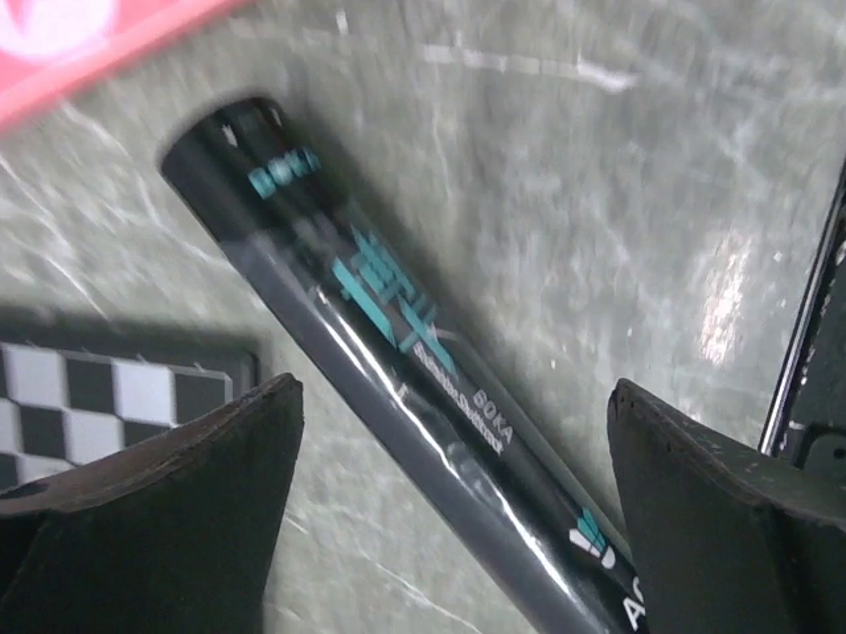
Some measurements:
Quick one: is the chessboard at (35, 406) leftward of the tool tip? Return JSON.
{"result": true}
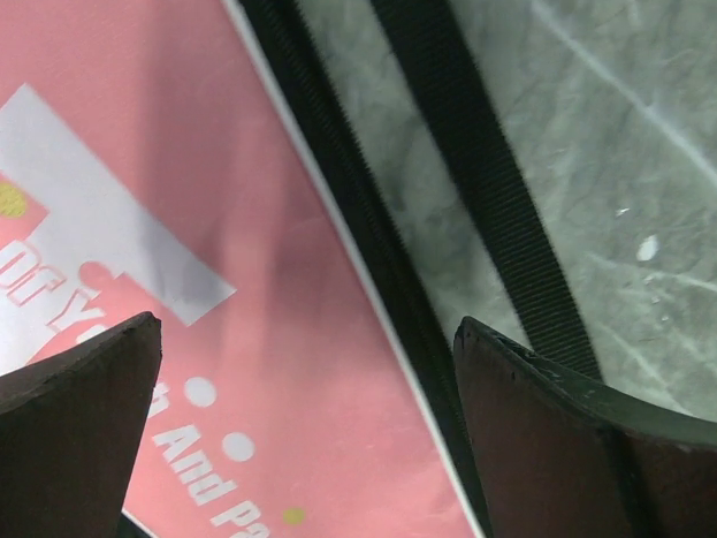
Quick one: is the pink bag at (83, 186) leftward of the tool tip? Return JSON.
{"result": true}
